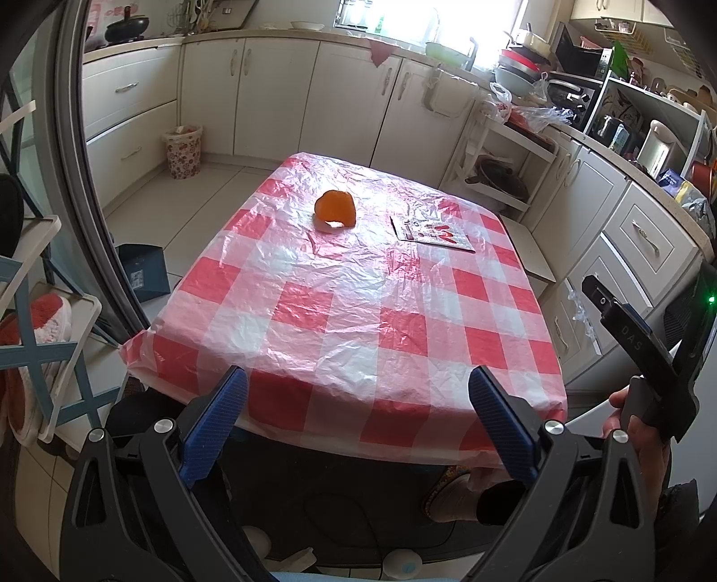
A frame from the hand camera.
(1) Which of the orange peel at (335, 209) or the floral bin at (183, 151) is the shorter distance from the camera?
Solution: orange peel
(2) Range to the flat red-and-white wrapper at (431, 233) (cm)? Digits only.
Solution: 44.9
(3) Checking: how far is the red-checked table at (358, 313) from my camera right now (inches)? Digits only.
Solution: 11.7
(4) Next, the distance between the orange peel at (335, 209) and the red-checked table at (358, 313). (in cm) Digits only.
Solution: 18.0
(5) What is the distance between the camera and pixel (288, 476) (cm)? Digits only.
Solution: 52.8
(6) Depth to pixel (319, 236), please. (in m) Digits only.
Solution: 0.375
